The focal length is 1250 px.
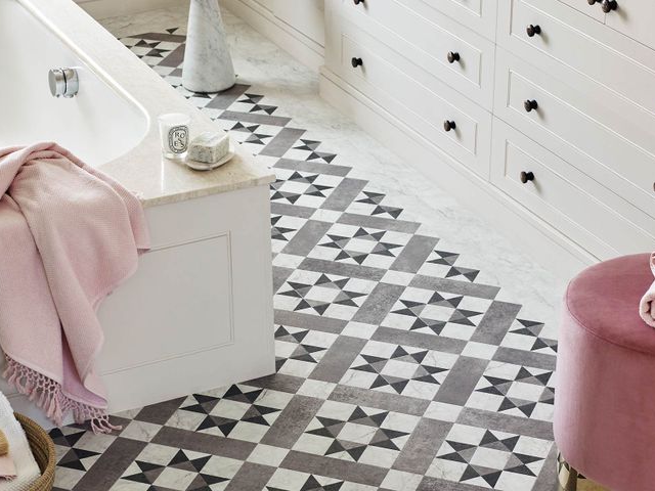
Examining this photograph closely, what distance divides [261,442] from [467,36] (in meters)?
1.51

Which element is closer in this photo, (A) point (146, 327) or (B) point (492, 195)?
(A) point (146, 327)

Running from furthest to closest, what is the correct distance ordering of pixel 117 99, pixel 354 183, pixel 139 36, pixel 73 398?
pixel 139 36 > pixel 354 183 > pixel 117 99 > pixel 73 398

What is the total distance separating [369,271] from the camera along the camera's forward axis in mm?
3727

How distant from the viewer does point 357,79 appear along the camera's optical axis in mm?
4569

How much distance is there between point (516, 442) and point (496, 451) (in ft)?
0.21

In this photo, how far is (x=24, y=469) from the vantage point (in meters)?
2.75

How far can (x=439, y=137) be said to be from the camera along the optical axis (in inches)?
163

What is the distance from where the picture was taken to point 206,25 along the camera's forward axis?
477 centimetres

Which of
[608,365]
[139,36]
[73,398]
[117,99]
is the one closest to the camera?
[608,365]

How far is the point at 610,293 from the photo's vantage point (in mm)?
2633

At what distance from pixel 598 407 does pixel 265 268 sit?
953 millimetres

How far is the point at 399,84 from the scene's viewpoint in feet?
14.1

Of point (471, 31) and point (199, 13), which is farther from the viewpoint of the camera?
point (199, 13)

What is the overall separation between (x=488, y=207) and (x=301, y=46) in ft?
4.90

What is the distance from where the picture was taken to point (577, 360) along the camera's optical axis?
8.53 ft

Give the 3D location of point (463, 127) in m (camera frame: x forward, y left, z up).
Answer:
(3.99, -0.43, 0.38)

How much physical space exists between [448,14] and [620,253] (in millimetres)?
996

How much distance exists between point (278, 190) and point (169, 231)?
1.23 metres

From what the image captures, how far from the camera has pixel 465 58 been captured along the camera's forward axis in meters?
3.88

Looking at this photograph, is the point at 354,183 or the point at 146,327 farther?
the point at 354,183

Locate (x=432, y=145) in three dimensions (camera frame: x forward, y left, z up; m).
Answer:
(4.19, -0.35, 0.34)

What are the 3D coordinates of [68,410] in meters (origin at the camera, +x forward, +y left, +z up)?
(3.06, 0.64, -0.41)
